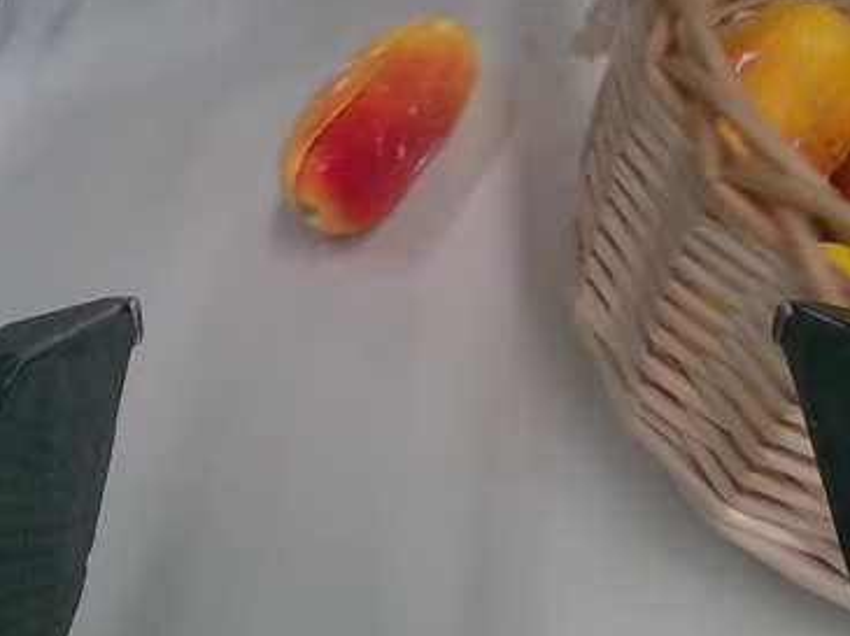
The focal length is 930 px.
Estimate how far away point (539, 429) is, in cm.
26.9
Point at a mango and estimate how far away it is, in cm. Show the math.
Position in the image: (364, 138)
Edge pixels: (329, 83), (427, 157)
Size in pixels = √((427 − 329)² + (157 − 83)²) = 123 px
Real size ≈ 4.2 cm
Distance from the camera = focal length × real size / size in pixels = 930 × 4.2 / 123 = 31.8 cm
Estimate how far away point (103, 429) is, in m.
0.091
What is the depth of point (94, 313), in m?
0.092
